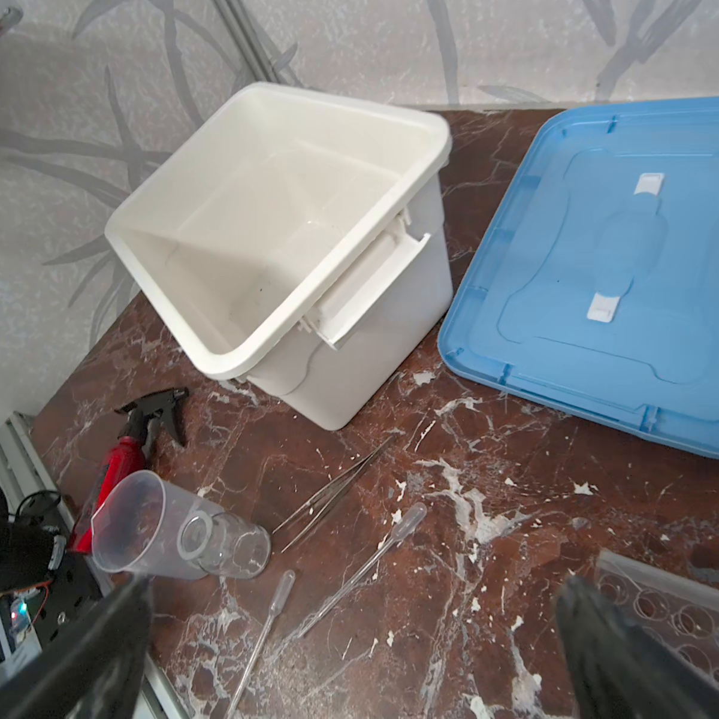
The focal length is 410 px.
**To stop the plastic pipette near [409, 522] from being pushed sideways into the blue lid near [665, 226], which side of the plastic pipette near [409, 522] should a stopper go on, right or left, as the camera sees it?**
Right

**Would the plastic pipette near [409, 522] have to shift left in the image to move horizontally toward the blue lid near [665, 226]?**
No

